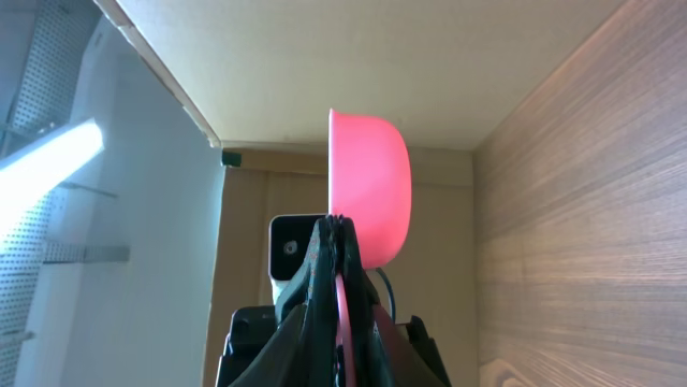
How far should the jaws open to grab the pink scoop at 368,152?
34 mm.
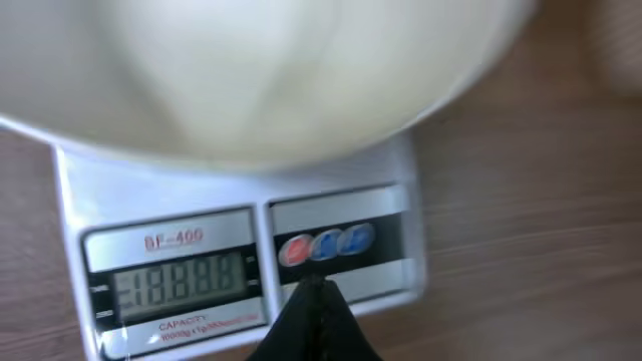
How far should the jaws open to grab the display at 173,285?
19 mm.
